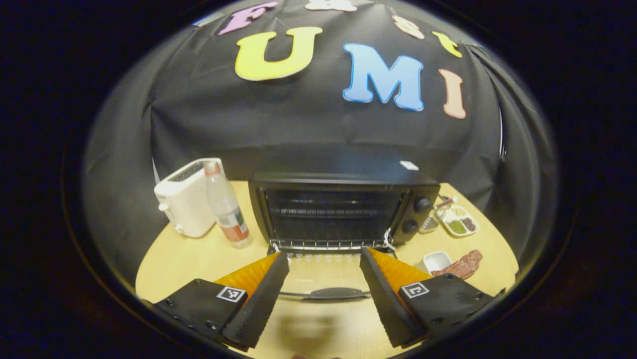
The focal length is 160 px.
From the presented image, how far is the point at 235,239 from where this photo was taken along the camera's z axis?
0.297 metres

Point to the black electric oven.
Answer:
[343,209]

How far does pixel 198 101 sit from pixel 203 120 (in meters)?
0.105

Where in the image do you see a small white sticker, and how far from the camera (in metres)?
(409, 165), 0.305 metres

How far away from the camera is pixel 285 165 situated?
296mm

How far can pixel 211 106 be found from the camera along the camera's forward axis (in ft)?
1.444

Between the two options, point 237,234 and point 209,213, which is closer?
point 237,234

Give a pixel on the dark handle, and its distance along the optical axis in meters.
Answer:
(326,293), 0.218 meters

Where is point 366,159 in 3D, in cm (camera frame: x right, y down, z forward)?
(10.4, -5.9, 33.6)

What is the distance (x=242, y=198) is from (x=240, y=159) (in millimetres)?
182

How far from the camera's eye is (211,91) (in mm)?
407

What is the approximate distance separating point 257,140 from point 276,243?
0.422 meters

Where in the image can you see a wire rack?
[328,244]

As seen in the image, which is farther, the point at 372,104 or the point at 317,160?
the point at 372,104

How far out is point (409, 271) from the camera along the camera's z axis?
0.084 metres

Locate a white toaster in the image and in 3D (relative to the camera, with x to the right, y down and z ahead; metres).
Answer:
[186, 202], at (-0.316, 0.052, 0.280)

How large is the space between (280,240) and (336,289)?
0.518ft

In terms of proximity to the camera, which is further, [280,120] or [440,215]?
[280,120]

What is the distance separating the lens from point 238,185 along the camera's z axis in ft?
1.960

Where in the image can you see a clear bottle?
(226, 209)

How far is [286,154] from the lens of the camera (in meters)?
0.357

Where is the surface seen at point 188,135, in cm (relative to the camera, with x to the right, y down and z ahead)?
(-56.5, -23.4, 48.4)

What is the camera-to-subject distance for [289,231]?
1.001 ft
